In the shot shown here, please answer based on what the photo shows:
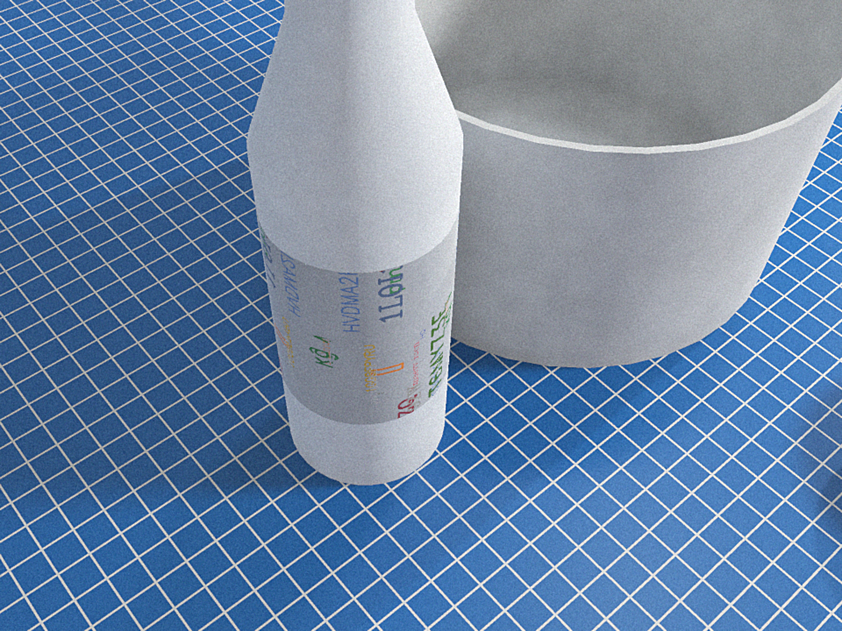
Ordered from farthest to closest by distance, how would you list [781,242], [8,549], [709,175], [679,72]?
[679,72] → [781,242] → [8,549] → [709,175]

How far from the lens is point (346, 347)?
287 millimetres

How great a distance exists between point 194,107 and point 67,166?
7.2 cm

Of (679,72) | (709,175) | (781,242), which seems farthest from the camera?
(679,72)

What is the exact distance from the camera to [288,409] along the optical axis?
1.127 ft

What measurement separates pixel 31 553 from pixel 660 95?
1.189 feet

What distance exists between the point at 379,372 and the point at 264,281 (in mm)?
132

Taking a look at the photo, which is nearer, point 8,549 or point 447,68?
point 8,549

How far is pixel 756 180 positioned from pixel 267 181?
0.171 m

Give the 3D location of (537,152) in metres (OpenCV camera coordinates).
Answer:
(0.037, -0.052, 0.303)

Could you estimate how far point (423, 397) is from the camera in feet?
1.054

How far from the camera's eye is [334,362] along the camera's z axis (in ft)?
0.966

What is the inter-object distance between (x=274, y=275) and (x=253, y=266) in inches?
5.58

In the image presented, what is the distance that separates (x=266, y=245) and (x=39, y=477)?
0.144 meters

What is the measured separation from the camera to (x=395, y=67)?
23.0 centimetres

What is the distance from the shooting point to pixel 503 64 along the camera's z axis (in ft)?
1.633

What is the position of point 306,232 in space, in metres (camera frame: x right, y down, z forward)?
(-0.031, -0.022, 0.254)

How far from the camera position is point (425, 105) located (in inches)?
9.47

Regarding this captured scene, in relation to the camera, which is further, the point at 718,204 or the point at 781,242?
the point at 781,242

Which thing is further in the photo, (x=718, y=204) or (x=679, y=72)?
(x=679, y=72)

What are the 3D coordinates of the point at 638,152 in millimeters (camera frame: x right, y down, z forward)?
(68, -51, 298)

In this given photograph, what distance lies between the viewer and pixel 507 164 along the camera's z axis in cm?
31.1

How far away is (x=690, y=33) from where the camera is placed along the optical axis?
458 mm
